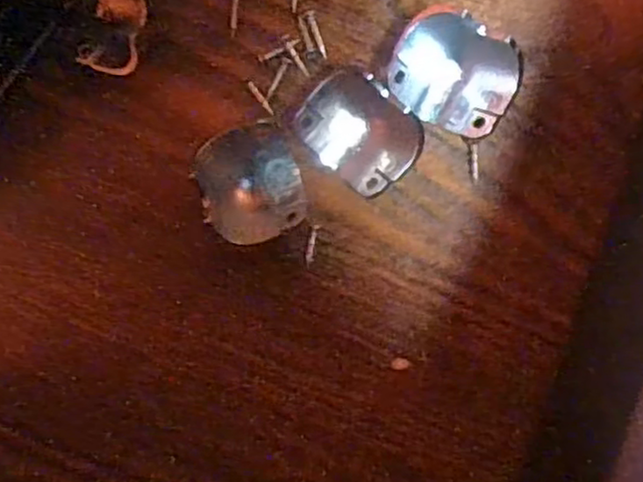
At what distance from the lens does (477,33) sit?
195 mm

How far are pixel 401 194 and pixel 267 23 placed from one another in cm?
7.0

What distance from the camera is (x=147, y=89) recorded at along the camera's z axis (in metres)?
0.223

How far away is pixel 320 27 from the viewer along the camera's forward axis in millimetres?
223

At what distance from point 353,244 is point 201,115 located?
63 millimetres

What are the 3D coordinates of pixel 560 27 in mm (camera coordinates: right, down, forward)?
(72, -64, 210)

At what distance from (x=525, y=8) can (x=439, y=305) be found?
9.4cm

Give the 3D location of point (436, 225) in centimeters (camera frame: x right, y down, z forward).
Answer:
(3.5, -0.5, 21.7)

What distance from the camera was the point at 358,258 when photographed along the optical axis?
0.220 meters

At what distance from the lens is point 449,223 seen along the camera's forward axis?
217 mm

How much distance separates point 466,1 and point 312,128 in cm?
6.1

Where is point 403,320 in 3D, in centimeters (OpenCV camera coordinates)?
(2.5, 2.5, 21.8)

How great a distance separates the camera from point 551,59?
21.1 cm

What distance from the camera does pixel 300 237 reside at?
22.1cm

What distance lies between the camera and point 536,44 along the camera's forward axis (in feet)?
0.695

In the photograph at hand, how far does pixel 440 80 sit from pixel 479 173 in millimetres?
30

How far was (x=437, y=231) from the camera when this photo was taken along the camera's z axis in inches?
8.55

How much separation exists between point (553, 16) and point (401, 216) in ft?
0.247
